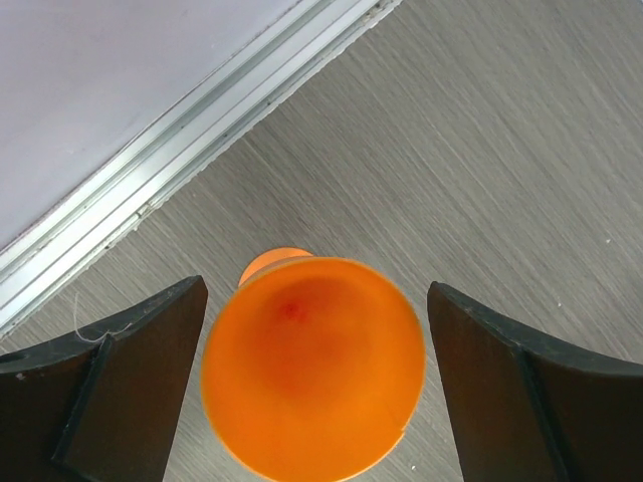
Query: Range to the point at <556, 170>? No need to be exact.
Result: 33 cm
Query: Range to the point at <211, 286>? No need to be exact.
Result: 29 cm
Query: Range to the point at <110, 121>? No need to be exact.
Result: 28 cm
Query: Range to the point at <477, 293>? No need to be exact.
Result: 33 cm
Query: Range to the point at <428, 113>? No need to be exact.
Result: 32 cm
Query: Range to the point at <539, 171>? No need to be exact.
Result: 33 cm
